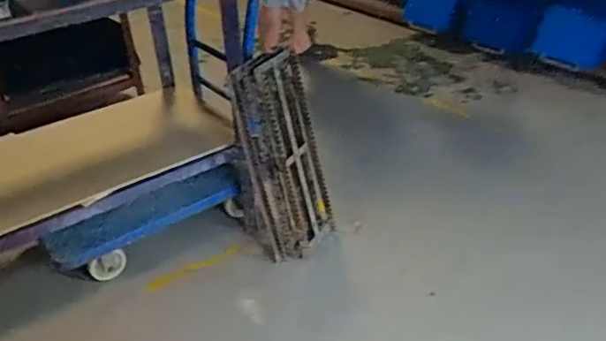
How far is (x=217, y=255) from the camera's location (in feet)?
6.262

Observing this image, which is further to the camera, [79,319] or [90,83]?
[90,83]

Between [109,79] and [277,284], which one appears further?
[109,79]

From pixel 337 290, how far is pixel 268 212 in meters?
0.352

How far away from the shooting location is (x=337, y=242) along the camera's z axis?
1.899 meters

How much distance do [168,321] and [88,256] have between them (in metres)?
0.370

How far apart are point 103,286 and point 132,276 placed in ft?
0.297

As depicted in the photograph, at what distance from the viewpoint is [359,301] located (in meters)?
1.878

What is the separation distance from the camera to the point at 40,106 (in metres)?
2.568

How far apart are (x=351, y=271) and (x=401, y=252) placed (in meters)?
0.192

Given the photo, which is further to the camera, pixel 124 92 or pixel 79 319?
pixel 124 92

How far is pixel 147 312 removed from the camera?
5.960ft

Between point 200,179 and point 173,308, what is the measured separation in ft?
1.376

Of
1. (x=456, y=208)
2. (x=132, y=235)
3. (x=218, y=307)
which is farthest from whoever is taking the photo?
(x=456, y=208)

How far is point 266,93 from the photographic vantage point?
160.7 cm

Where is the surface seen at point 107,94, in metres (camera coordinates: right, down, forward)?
(-0.907, -0.350, 2.689)

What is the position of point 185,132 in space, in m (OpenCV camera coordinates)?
(-0.339, -0.109, 1.682)

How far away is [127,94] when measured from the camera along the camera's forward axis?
2752 mm

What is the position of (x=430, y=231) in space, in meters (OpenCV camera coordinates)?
(0.437, 0.207, 1.988)

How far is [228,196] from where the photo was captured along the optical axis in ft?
6.150

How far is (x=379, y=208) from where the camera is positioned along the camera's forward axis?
1.969 meters

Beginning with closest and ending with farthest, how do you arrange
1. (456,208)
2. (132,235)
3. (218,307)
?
(132,235)
(218,307)
(456,208)

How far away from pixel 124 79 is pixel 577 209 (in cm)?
193.0
